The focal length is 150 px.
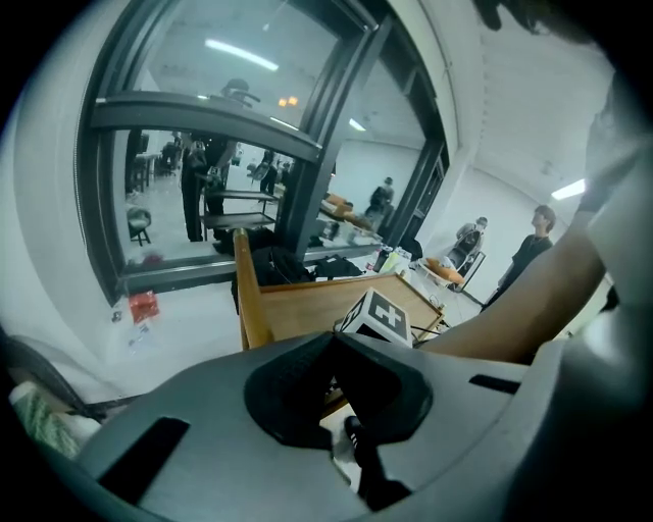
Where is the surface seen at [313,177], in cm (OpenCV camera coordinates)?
(-7.8, -38.1, 66.9)

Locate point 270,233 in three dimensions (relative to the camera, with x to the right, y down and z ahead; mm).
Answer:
(-373, -158, 923)

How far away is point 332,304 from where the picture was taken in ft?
1.348

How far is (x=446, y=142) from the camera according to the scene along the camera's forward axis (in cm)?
140.3

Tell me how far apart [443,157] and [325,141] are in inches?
90.18

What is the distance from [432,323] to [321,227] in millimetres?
1252

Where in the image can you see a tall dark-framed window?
[215, 153]

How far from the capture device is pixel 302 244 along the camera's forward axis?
2.705 feet

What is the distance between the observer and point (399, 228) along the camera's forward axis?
2034 millimetres

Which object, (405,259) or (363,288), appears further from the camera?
(405,259)

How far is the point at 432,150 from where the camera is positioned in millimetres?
1527

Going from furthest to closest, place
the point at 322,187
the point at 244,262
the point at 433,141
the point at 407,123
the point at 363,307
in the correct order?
the point at 433,141
the point at 407,123
the point at 322,187
the point at 244,262
the point at 363,307

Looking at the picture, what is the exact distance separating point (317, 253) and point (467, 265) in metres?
3.228

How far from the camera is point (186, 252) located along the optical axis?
26.52 inches

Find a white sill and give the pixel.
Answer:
(185, 305)

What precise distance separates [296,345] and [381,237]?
226.8 centimetres

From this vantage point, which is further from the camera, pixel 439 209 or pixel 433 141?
pixel 439 209

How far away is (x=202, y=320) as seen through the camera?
45.9 cm

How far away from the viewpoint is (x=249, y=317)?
15.3 centimetres
